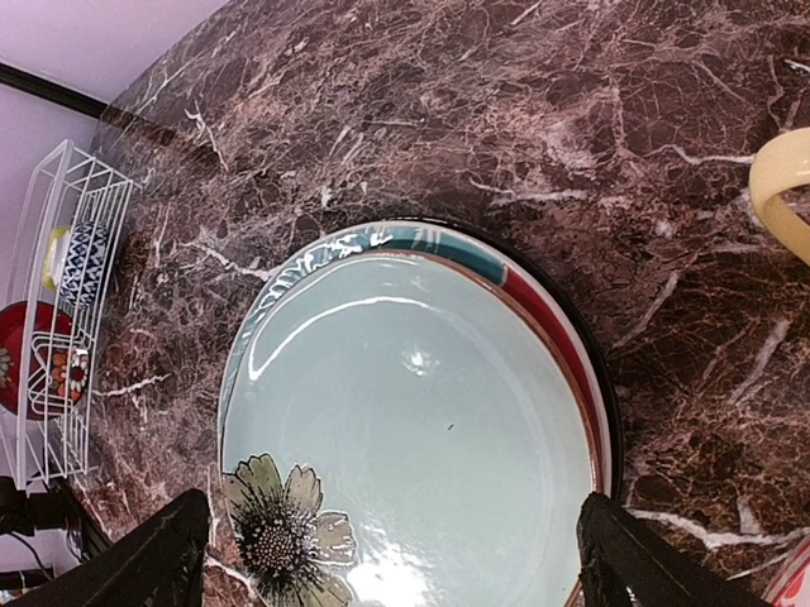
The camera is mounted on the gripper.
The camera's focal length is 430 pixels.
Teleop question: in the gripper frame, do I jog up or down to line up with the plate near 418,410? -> down
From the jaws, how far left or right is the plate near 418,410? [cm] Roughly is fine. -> 1 cm to the right
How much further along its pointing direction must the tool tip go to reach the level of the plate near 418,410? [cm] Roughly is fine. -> 8 cm
